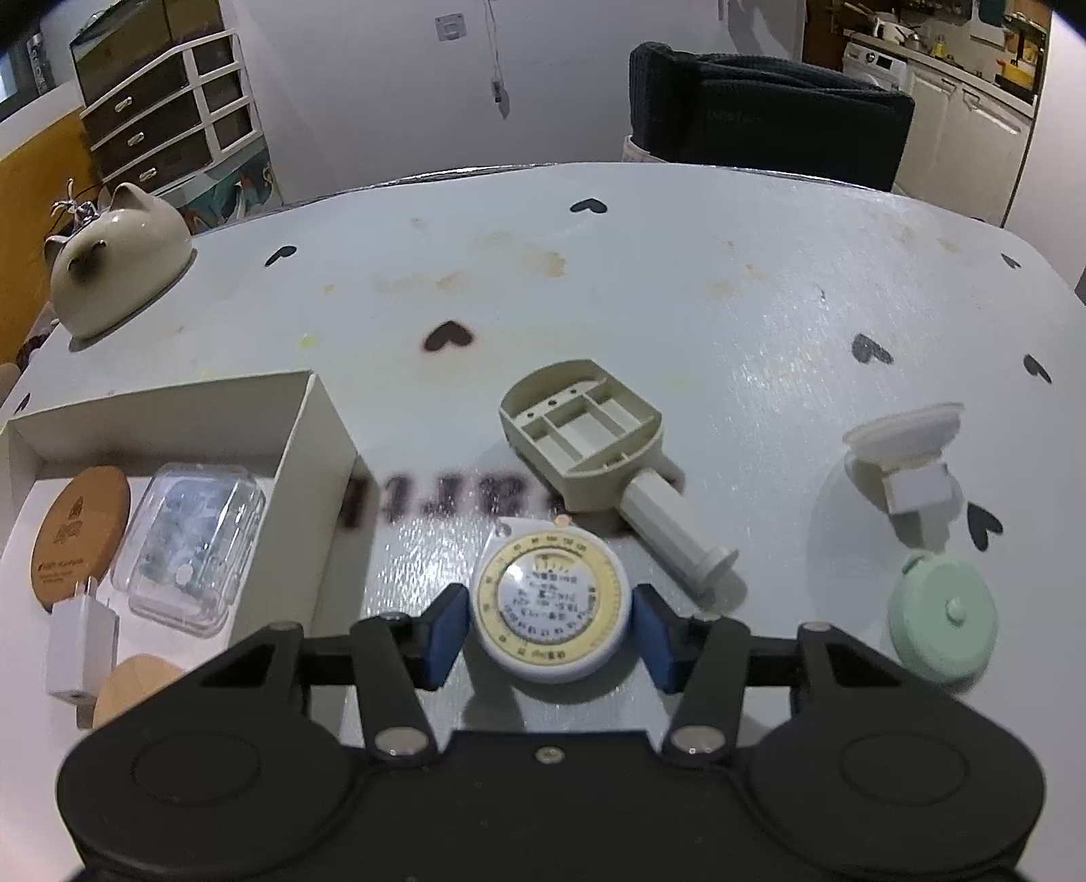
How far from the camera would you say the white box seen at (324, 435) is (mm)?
181 mm
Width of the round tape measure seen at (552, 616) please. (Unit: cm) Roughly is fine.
4 cm
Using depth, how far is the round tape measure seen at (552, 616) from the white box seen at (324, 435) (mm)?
115 mm
